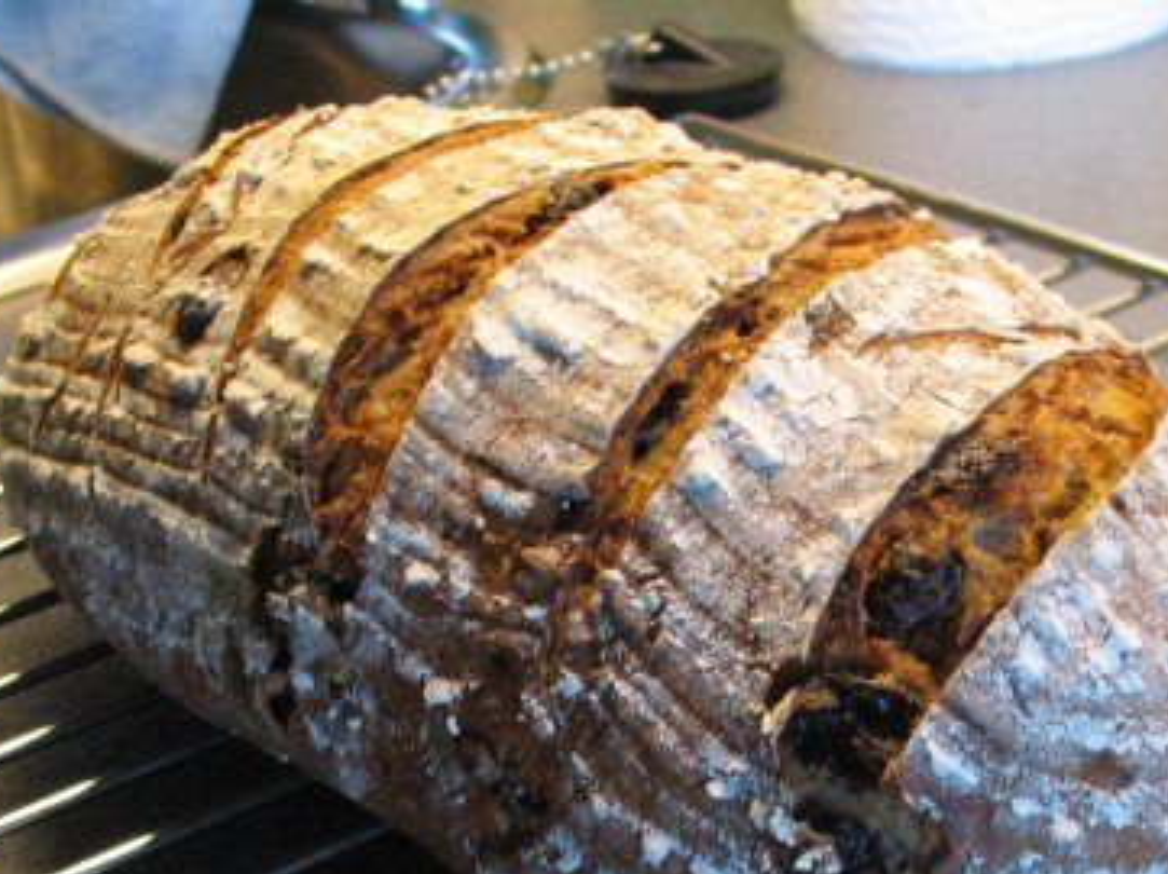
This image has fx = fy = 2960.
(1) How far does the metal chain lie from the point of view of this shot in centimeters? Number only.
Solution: 79
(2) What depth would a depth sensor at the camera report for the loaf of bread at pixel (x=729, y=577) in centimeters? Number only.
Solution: 48
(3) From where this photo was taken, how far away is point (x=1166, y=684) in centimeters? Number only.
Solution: 47
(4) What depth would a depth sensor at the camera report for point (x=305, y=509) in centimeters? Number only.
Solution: 51
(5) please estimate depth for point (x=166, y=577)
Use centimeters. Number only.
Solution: 53
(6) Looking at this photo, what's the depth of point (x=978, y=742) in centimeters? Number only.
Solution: 46
